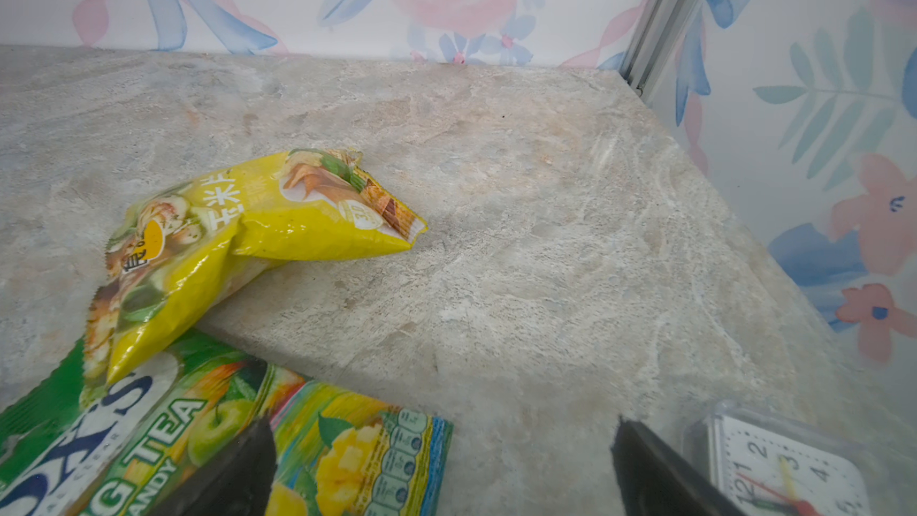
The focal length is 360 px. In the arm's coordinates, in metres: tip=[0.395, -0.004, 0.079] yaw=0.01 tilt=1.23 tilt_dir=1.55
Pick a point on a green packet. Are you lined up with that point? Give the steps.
Green packet: at (127, 442)
Going straight down, the gripper lands at: (430, 487)
Error right in the image ≈ -0.106 m
Error up in the image ≈ 0.010 m
Image right, in the arm's axes = (cos(yaw), sin(yaw)) = (cos(0.01), sin(0.01)) = (1.000, 0.010)
Image up, in the arm's axes = (-sin(yaw), cos(yaw)) = (-0.010, 1.000)
Move = error right × image right + error up × image up = -0.106 × (1.000, 0.010) + 0.010 × (-0.010, 1.000) = (-0.106, 0.009) m
Goal = tip + move = (0.395, -0.004) + (-0.106, 0.009) = (0.289, 0.005) m
Distance to move = √((-0.106)² + 0.009²) = 0.106 m
Lined up (within 0.02 m)? 0.106 ≥ 0.02, so no
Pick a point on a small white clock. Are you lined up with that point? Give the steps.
Small white clock: at (783, 481)
Going straight down, the gripper lands at: (430, 487)
Error right in the image ≈ 0.135 m
Error up in the image ≈ 0.002 m
Image right, in the arm's axes = (cos(yaw), sin(yaw)) = (cos(0.01), sin(0.01)) = (1.000, 0.010)
Image up, in the arm's axes = (-sin(yaw), cos(yaw)) = (-0.010, 1.000)
Move = error right × image right + error up × image up = 0.135 × (1.000, 0.010) + 0.002 × (-0.010, 1.000) = (0.135, 0.003) m
Goal = tip + move = (0.395, -0.004) + (0.135, 0.003) = (0.530, -0.001) m
Distance to move = √(0.135² + 0.003²) = 0.135 m
Lined up (within 0.02 m)? 0.135 ≥ 0.02, so no
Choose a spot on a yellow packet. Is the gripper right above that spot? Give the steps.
Yellow packet: at (260, 224)
Going straight down, the gripper lands at: (430, 487)
Error right in the image ≈ -0.071 m
Error up in the image ≈ 0.073 m
Image right, in the arm's axes = (cos(yaw), sin(yaw)) = (cos(0.01), sin(0.01)) = (1.000, 0.010)
Image up, in the arm's axes = (-sin(yaw), cos(yaw)) = (-0.010, 1.000)
Move = error right × image right + error up × image up = -0.071 × (1.000, 0.010) + 0.073 × (-0.010, 1.000) = (-0.072, 0.072) m
Goal = tip + move = (0.395, -0.004) + (-0.072, 0.072) = (0.323, 0.068) m
Distance to move = √((-0.072)² + 0.072²) = 0.102 m
Lined up (within 0.02 m)? 0.102 ≥ 0.02, so no
